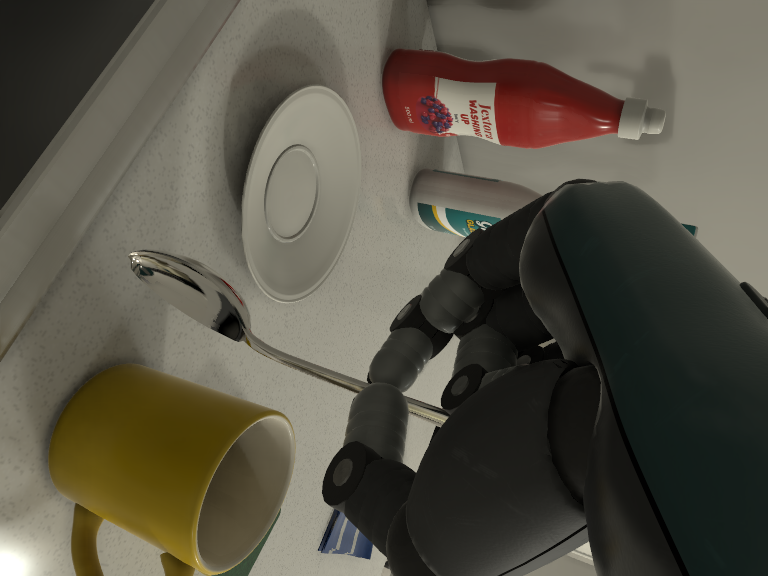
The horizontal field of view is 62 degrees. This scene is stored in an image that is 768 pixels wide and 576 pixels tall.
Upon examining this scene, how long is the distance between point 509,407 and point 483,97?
439mm

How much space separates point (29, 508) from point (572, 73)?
54.6cm

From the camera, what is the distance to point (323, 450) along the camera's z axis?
1.978 ft

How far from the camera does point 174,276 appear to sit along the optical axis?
0.665 ft

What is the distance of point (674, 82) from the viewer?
1.831ft

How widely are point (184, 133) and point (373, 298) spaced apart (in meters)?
0.314

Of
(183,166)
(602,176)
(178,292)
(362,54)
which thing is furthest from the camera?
(602,176)

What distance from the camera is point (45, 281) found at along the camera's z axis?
0.282m

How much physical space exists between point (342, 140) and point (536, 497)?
40.2 cm

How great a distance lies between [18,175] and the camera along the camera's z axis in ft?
0.882

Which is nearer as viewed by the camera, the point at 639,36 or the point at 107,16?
the point at 107,16

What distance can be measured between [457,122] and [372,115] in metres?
0.072

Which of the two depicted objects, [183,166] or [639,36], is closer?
[183,166]

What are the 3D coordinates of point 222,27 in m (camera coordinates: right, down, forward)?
(-0.089, -0.143, 0.347)

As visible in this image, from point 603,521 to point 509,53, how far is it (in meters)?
0.585

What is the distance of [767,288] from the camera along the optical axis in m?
0.768

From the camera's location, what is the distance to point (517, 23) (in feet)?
1.861

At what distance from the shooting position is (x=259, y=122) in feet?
1.314

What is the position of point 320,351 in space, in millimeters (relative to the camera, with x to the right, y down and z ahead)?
(-55, 55, 550)

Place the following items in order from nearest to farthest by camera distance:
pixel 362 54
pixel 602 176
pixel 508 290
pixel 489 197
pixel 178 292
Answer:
pixel 508 290 → pixel 178 292 → pixel 362 54 → pixel 489 197 → pixel 602 176

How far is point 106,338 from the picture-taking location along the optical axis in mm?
327

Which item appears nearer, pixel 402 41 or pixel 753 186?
pixel 402 41

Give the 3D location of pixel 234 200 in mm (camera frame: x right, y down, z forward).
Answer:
(-93, -55, 396)
